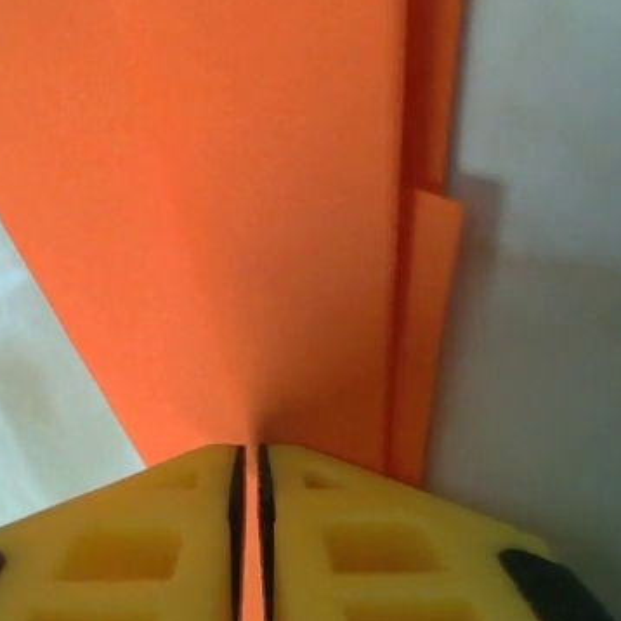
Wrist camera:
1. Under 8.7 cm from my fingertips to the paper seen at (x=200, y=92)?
yes
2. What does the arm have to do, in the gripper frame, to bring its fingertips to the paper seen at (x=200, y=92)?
left: 0.7 cm, up: 4.9 cm, forward: 1.7 cm
